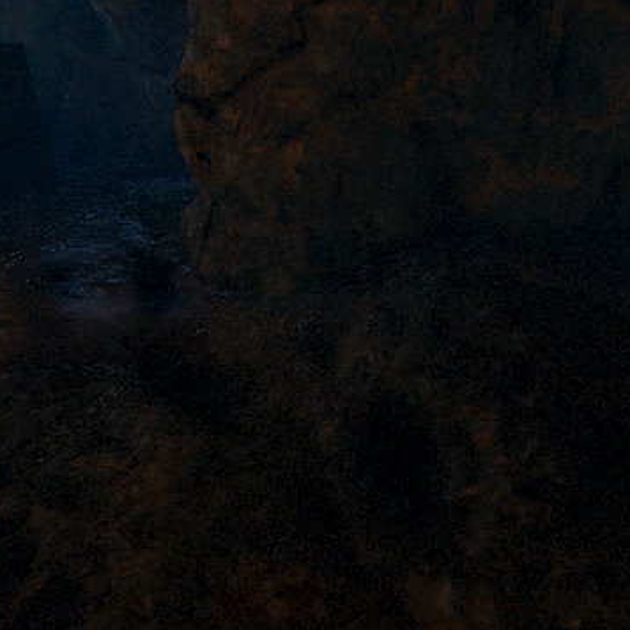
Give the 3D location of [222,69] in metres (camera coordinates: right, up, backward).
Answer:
(-0.63, 1.66, -3.79)

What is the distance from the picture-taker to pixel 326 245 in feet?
12.2

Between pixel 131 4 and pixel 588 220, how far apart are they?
20.3 ft

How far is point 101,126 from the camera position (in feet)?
29.0

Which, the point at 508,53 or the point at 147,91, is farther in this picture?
the point at 147,91

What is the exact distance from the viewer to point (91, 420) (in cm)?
280

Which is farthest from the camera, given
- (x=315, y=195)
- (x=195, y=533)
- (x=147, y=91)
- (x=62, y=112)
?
(x=62, y=112)

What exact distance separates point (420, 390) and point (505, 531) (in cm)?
79

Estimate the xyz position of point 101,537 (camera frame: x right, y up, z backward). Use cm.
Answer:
(-83, -85, -217)

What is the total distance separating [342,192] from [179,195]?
305 centimetres

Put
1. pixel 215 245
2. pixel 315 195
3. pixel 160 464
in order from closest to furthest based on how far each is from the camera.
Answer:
pixel 160 464
pixel 315 195
pixel 215 245

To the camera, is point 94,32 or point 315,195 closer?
point 315,195

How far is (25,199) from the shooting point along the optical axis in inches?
255

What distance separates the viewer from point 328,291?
3.50m

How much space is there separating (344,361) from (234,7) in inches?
97.2

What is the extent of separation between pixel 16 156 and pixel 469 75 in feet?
17.4

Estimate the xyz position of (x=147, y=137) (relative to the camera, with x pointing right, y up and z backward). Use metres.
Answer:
(-2.47, 2.62, -8.19)

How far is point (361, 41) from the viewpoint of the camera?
3.83 meters

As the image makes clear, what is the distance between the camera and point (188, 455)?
8.33ft

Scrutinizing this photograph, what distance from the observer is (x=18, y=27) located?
9214 mm

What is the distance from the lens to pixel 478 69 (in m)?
4.34

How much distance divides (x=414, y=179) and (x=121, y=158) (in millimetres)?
6019

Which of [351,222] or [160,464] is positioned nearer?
[160,464]
